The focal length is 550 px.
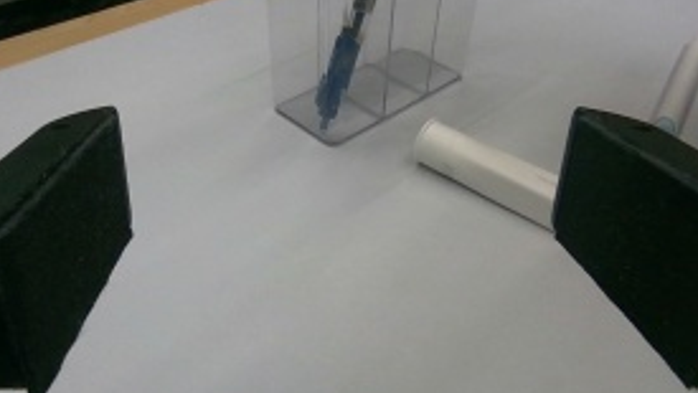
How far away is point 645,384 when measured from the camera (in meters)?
0.223

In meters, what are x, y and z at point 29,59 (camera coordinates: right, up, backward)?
(-0.271, 0.116, -0.439)

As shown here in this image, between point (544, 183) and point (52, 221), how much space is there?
0.799ft

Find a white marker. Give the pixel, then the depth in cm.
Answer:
(684, 79), 37.7 cm

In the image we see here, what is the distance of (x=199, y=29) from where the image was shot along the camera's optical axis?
1.455 feet

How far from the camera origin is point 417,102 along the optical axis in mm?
365

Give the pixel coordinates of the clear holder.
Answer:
[379,34]

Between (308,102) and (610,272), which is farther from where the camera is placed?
(308,102)

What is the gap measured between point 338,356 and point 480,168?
0.401 feet

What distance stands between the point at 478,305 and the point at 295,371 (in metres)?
0.084

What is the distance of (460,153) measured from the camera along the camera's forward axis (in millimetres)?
292

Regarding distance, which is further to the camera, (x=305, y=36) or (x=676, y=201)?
(x=305, y=36)

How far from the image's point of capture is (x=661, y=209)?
0.082 metres

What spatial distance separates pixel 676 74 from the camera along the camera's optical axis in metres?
0.385

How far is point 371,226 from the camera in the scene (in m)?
0.280

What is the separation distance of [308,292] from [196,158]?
4.67 inches

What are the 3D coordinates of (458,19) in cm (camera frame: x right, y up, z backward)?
(6.8, 11.2, -34.8)

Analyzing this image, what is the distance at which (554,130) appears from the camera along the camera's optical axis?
0.346 meters

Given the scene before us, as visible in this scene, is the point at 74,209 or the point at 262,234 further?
the point at 262,234
